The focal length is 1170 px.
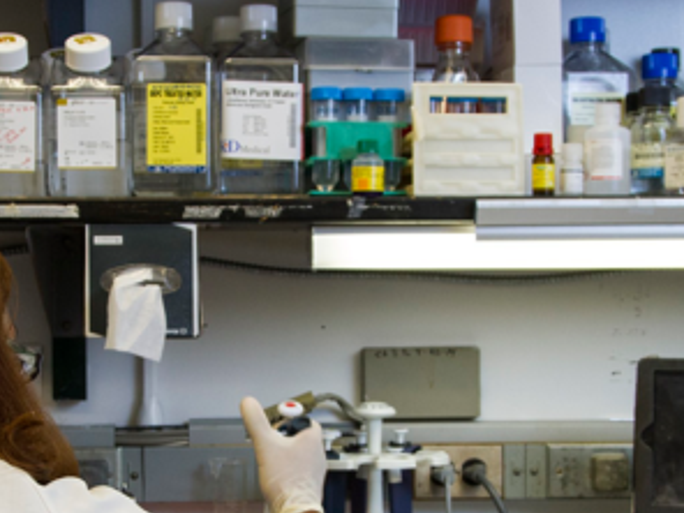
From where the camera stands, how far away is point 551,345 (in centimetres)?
191

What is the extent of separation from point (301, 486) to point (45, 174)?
559 millimetres

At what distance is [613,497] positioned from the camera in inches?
74.1

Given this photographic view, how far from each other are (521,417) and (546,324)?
154 millimetres

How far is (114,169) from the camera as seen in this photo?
155 cm

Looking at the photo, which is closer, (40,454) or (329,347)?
(40,454)

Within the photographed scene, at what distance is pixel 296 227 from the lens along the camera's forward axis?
1.76m

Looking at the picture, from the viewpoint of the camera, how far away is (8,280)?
1017 millimetres

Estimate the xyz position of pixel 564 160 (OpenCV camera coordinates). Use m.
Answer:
(0.30, -0.13, 1.63)

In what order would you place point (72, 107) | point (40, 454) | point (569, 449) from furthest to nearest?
point (569, 449) > point (72, 107) > point (40, 454)

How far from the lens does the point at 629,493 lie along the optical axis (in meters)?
1.86

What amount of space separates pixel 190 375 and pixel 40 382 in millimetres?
238

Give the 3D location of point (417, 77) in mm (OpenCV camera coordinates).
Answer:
(115, -277, 1860)

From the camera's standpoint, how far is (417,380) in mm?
1850

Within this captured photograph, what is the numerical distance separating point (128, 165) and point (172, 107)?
0.10 metres

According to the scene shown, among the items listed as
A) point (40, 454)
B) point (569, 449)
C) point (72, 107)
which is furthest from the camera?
point (569, 449)

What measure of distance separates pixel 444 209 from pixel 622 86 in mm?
399

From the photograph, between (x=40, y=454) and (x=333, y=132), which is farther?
(x=333, y=132)

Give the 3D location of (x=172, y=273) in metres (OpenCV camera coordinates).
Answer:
(-0.23, 0.02, 1.56)

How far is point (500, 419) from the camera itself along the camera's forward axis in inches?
74.3

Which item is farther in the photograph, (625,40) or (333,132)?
(625,40)

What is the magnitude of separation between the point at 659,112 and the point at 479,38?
314 millimetres

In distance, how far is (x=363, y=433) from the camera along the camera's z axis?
171cm
